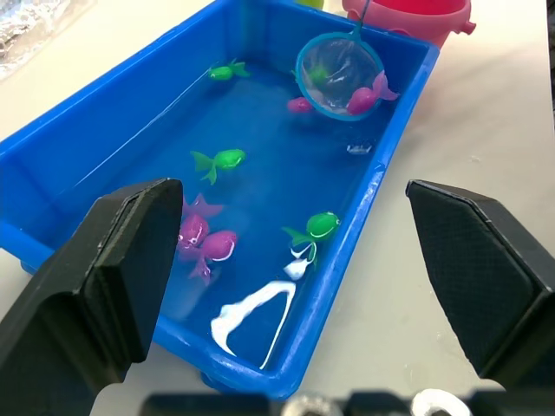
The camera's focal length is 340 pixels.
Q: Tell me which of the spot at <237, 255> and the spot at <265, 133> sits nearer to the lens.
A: The spot at <237, 255>.
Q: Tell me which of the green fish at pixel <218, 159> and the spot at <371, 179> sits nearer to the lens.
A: The spot at <371, 179>.
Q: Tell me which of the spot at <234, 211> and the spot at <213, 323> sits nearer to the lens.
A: The spot at <213, 323>.
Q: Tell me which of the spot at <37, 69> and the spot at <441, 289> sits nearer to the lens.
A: The spot at <441, 289>.
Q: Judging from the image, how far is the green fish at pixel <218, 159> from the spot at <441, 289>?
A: 8 inches.
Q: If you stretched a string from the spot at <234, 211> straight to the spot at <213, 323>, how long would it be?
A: 3 inches.
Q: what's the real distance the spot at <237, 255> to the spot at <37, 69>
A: 12 inches.
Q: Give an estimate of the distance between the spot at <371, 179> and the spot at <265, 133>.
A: 5 inches.
